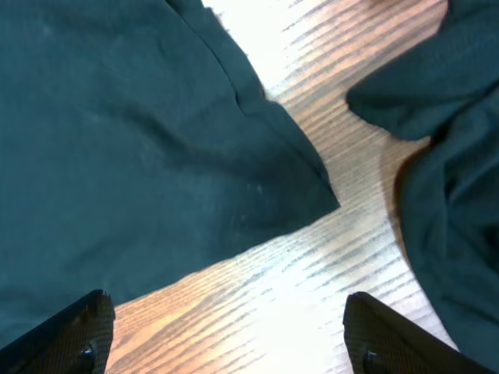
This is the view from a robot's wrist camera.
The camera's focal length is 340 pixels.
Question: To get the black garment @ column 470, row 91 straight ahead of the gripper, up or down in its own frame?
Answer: It's up in the gripper's frame.

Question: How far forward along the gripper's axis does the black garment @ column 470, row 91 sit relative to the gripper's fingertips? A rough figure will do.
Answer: 11 cm from the fingertips.

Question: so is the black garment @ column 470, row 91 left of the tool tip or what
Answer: no

